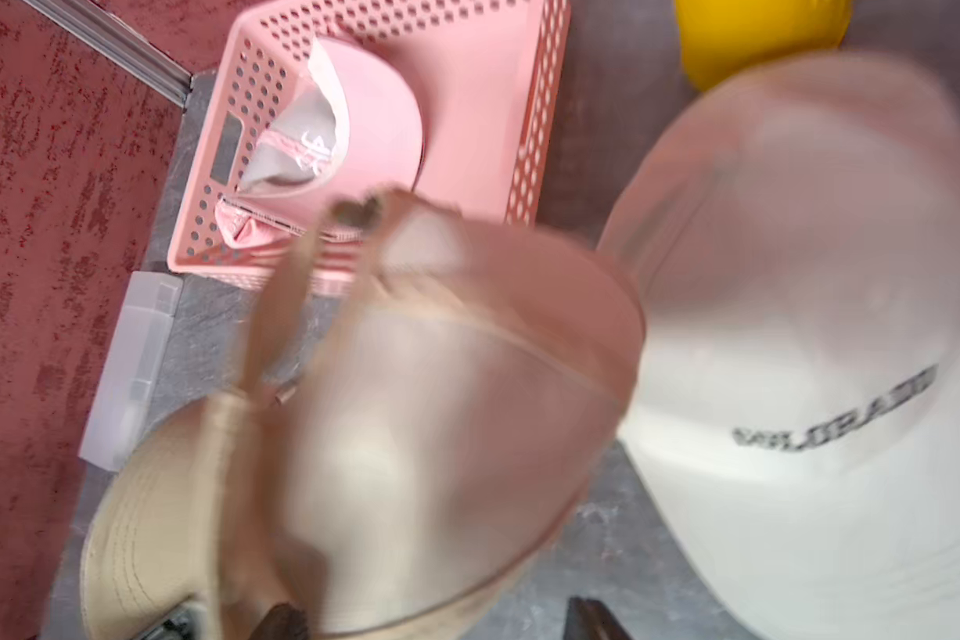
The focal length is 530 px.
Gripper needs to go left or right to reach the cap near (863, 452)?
right
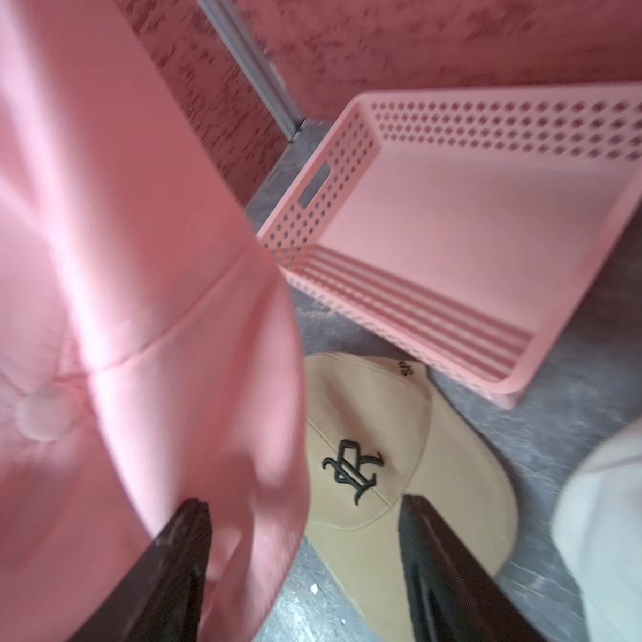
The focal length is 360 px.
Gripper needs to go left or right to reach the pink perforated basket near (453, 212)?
right
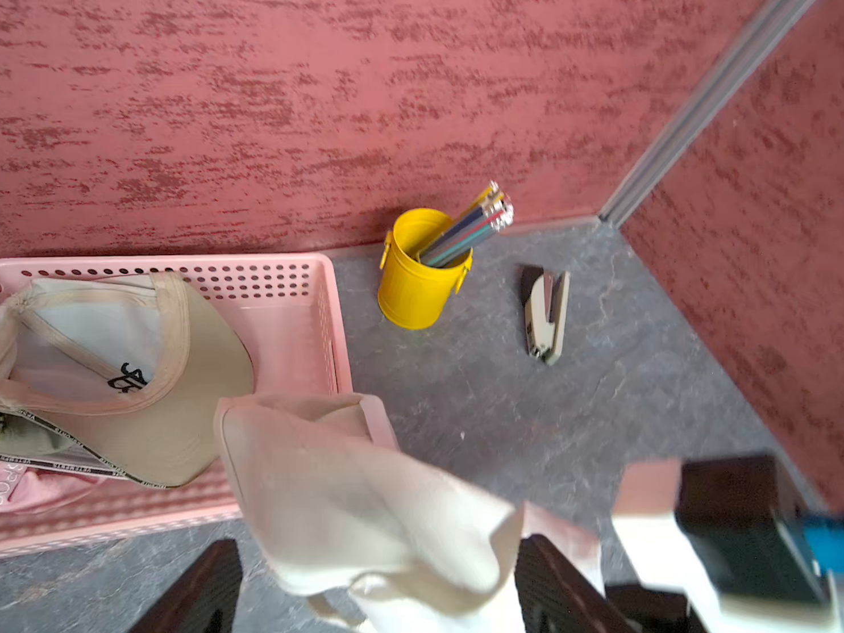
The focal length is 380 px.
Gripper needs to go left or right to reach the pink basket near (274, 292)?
left
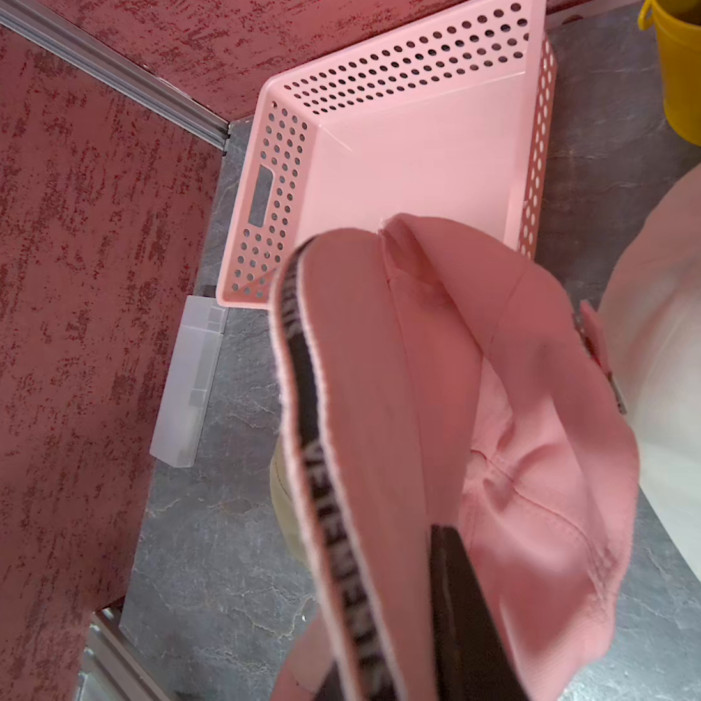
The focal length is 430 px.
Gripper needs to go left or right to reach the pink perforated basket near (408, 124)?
left
